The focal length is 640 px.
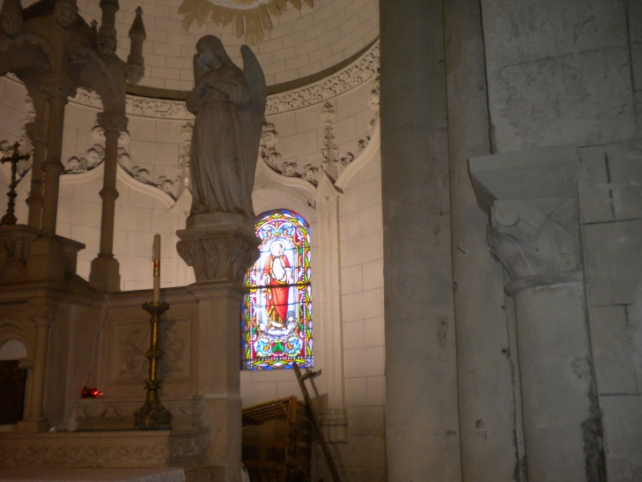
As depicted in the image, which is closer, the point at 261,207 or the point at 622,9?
the point at 622,9

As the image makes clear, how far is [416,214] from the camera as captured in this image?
3142mm

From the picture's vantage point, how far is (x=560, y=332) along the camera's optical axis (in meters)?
2.18

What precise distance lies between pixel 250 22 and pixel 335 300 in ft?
14.6

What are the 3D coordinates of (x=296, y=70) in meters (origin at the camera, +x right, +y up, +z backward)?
(-0.37, 2.55, -9.63)

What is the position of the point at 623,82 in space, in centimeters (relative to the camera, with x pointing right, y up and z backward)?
(108, 57, -230)

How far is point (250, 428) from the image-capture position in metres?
7.70

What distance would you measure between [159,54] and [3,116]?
2498mm

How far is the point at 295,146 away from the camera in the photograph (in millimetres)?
9336

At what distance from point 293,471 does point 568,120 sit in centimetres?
621

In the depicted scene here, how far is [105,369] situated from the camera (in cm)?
479

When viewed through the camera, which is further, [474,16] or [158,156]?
[158,156]

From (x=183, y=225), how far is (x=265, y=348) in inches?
84.3

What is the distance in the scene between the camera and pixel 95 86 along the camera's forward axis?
579 centimetres

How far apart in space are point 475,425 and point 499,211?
869mm

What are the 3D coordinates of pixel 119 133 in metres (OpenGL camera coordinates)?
(-1.77, 0.94, -5.67)

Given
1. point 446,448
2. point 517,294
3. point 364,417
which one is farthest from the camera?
point 364,417

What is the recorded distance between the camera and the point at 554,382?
2.15 meters

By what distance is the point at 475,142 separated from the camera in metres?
2.84

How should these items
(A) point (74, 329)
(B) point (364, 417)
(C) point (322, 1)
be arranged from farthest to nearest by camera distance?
(C) point (322, 1)
(B) point (364, 417)
(A) point (74, 329)

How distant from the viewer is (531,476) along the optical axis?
2156 mm

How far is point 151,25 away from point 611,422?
9.28 m

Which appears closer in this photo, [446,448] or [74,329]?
[446,448]
